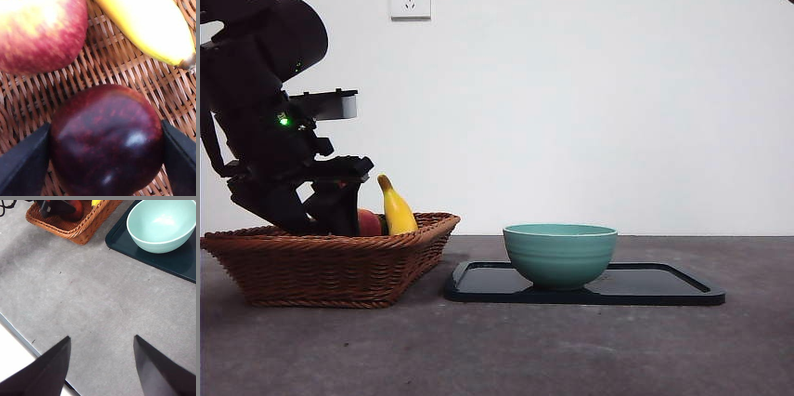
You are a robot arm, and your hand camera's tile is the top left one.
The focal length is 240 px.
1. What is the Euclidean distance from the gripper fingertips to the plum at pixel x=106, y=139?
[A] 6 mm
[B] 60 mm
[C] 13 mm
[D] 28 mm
D
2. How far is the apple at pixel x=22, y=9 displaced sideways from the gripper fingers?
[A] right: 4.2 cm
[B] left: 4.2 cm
B
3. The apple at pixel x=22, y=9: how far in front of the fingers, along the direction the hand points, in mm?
13 mm
